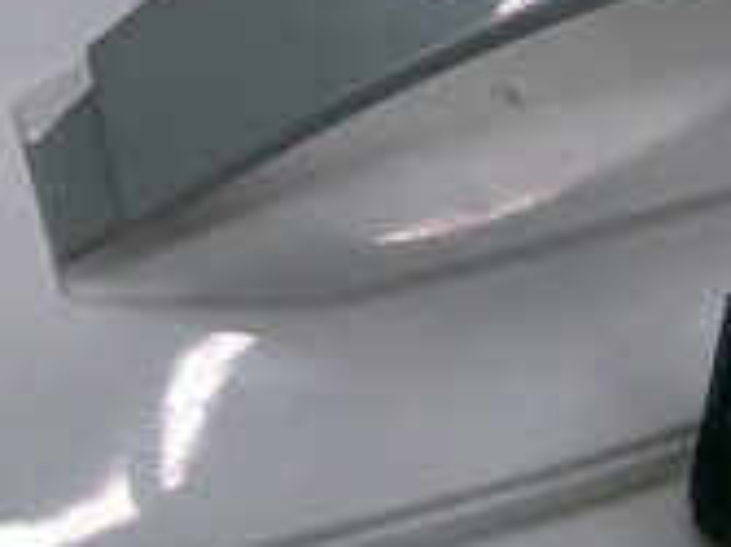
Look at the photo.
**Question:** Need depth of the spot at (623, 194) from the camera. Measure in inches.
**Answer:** 4.5

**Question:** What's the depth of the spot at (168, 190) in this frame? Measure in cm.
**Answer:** 10.2

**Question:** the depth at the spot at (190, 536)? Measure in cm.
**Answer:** 8.4

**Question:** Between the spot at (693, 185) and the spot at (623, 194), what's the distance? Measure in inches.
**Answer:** 0.3

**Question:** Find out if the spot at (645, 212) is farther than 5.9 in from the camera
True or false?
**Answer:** false

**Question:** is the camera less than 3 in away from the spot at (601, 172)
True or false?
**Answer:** false

